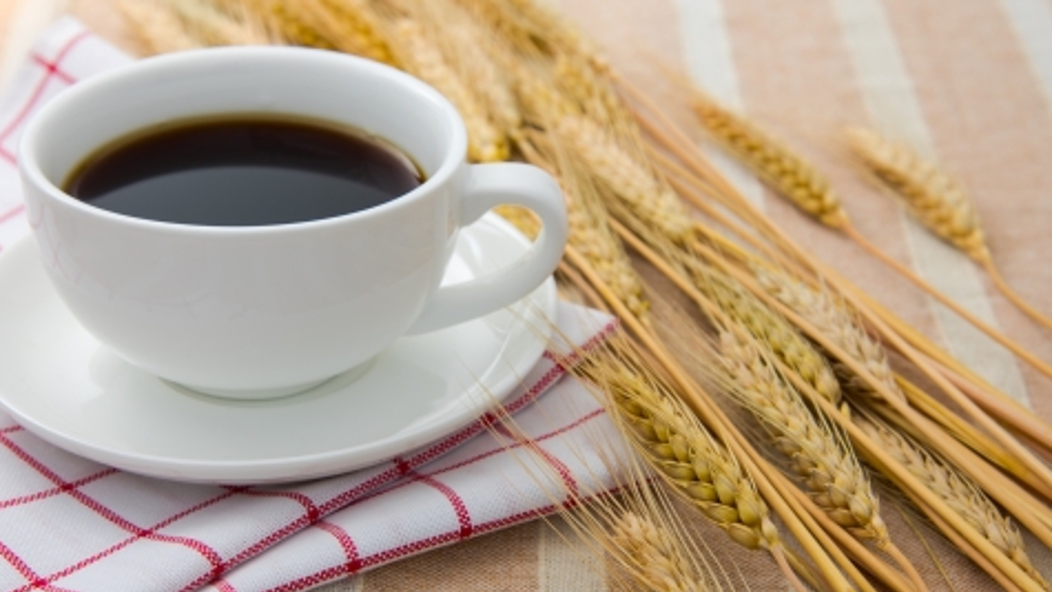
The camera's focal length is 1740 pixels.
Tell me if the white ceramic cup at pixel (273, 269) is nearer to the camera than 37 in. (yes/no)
yes

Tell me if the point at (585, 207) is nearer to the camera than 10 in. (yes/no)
no

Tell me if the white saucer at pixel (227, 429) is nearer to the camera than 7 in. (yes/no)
no

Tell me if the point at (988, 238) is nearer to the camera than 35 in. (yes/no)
yes

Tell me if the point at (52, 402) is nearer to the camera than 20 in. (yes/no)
yes

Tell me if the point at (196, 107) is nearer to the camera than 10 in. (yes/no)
no

